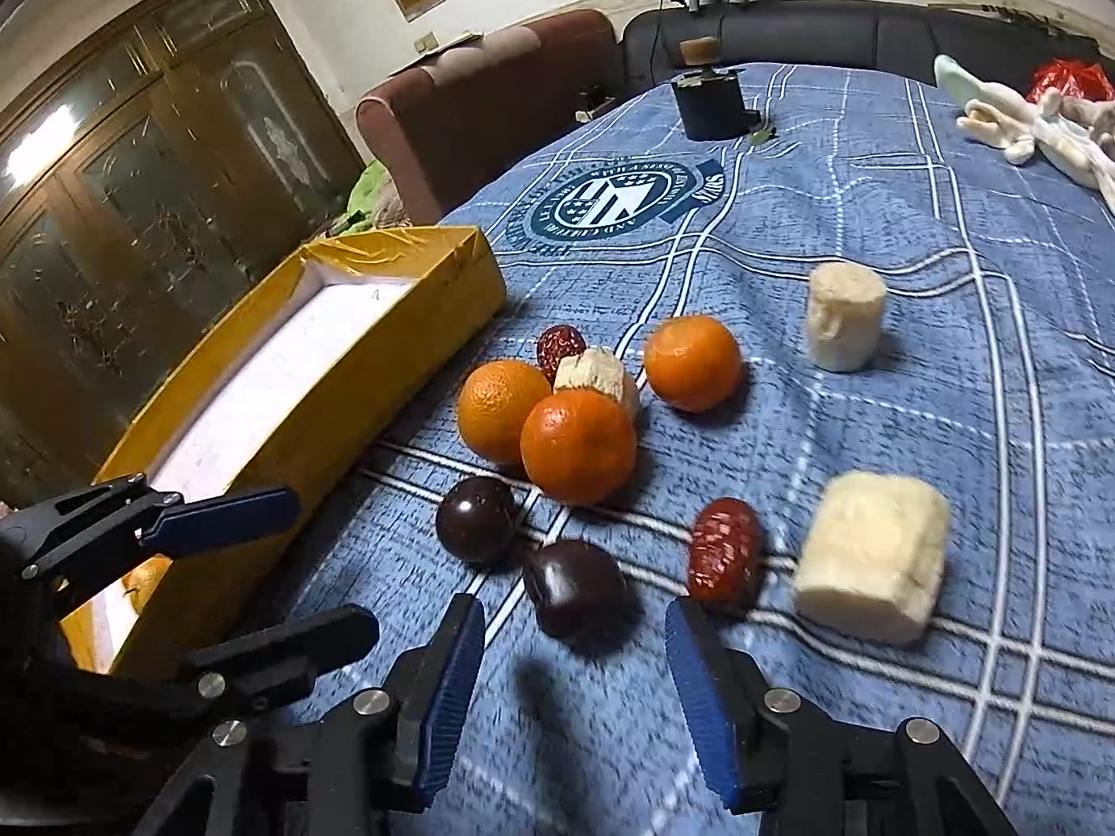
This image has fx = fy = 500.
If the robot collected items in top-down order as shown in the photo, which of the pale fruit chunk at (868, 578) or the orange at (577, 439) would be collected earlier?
the orange
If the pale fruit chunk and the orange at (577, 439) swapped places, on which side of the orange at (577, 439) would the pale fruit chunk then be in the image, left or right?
left
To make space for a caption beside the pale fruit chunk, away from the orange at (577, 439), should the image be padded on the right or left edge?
right
